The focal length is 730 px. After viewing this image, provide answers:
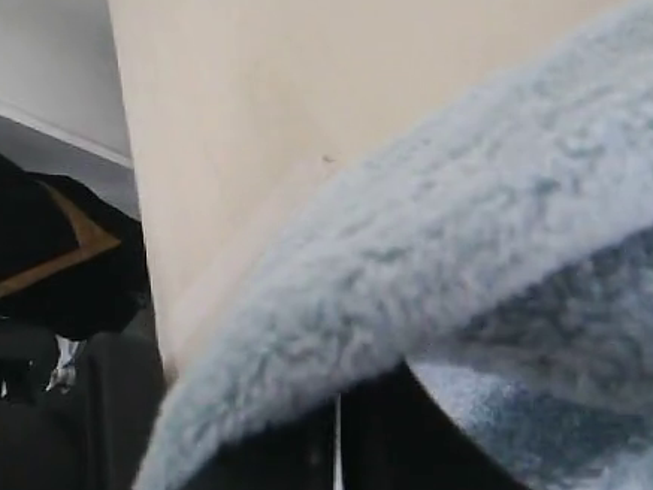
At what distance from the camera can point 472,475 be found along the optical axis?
0.077m

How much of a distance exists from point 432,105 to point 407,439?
15.5 cm

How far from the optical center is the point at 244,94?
30.7 centimetres

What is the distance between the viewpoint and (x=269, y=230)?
260mm

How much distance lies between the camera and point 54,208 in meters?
0.971

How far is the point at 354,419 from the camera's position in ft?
0.289

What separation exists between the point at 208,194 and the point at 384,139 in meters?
0.095

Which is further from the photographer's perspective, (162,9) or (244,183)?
(162,9)

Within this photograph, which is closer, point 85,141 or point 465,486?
point 465,486

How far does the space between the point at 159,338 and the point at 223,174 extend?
2.68 inches

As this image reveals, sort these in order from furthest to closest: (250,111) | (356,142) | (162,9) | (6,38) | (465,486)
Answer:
(6,38) > (162,9) > (250,111) > (356,142) > (465,486)

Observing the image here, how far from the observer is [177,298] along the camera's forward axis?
287mm

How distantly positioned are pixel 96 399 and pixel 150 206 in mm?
113

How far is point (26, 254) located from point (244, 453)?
3.075 ft

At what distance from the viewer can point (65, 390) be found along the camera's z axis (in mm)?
249

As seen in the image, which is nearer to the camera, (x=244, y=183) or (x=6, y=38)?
(x=244, y=183)

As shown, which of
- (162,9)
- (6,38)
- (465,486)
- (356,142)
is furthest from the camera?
(6,38)

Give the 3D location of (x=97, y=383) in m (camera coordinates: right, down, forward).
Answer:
(-0.073, 0.044, 0.244)

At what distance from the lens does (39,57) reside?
62.9cm

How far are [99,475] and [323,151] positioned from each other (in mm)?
121

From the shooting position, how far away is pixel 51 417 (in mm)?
237

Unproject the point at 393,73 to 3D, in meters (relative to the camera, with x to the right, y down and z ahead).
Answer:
(0.022, -0.057, 0.241)

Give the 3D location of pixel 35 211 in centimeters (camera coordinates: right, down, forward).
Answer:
(-37.2, -4.4, 95.1)
